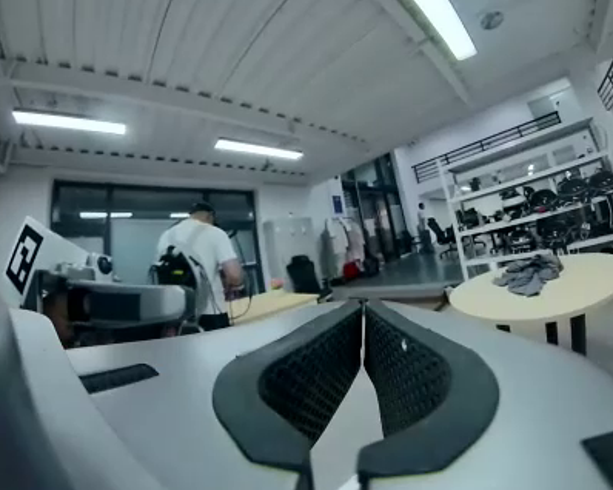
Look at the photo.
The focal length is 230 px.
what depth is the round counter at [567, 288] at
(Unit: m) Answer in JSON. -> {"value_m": 0.63}
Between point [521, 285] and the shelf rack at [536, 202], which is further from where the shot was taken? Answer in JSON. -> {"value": "shelf rack at [536, 202]"}
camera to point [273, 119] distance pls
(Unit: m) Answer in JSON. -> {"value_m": 2.64}
